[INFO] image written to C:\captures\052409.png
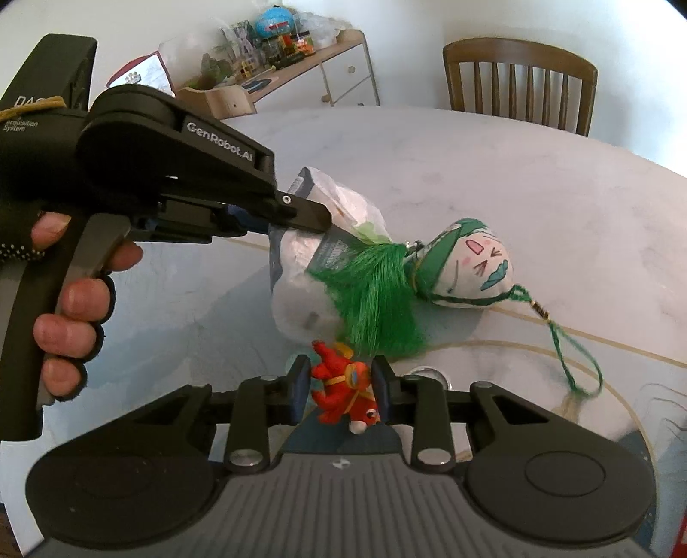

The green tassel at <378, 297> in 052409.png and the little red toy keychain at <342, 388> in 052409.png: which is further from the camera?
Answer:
The green tassel.
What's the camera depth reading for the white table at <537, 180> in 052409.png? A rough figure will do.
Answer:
257mm.
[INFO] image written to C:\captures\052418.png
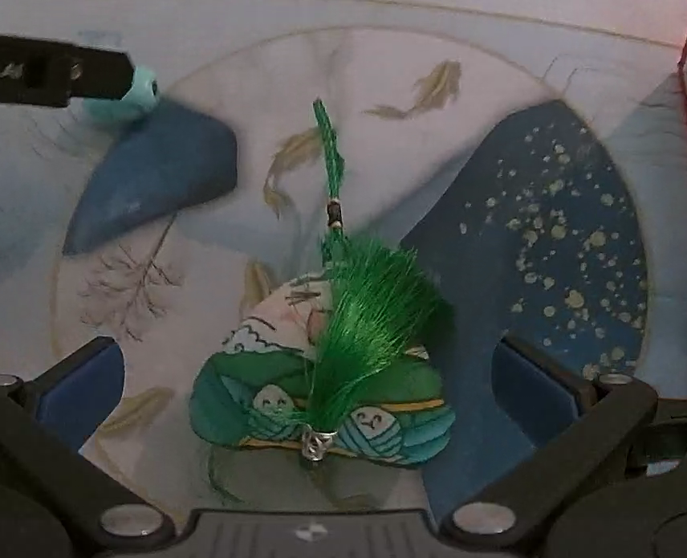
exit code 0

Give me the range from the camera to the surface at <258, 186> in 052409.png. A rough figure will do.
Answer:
128mm.
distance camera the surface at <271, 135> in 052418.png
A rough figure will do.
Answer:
261mm.
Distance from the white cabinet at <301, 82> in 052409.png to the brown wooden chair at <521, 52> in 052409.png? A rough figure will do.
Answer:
609mm.
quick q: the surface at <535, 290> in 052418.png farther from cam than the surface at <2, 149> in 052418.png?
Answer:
No.
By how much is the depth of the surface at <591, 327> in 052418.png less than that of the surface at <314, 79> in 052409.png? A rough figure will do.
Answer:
512mm.
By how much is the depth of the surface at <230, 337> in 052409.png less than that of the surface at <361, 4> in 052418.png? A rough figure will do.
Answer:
62mm.
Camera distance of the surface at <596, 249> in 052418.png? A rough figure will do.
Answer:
224mm.
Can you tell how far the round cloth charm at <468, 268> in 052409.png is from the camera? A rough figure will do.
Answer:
170mm.
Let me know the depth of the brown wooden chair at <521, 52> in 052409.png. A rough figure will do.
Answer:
591mm.
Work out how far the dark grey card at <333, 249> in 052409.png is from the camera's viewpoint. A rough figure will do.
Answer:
172mm.
